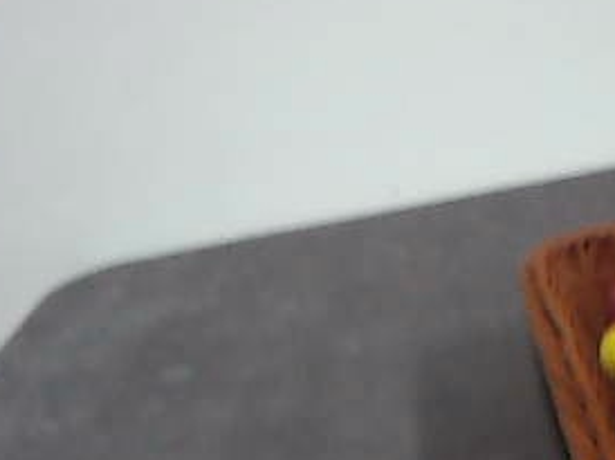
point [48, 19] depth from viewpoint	719 mm
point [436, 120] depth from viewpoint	726 mm
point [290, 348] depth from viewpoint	570 mm
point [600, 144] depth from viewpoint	726 mm
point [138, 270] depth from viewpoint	761 mm
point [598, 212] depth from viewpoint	653 mm
